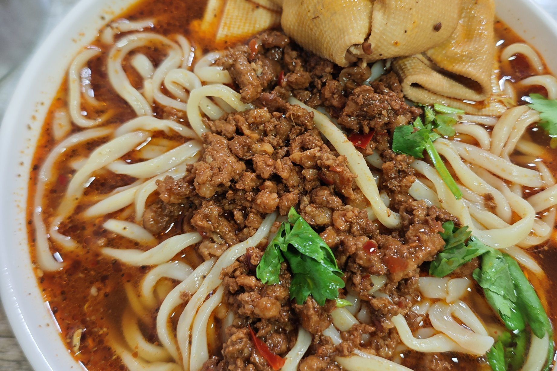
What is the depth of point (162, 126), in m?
0.201
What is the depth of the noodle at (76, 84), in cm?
21.4
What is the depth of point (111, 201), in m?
0.193
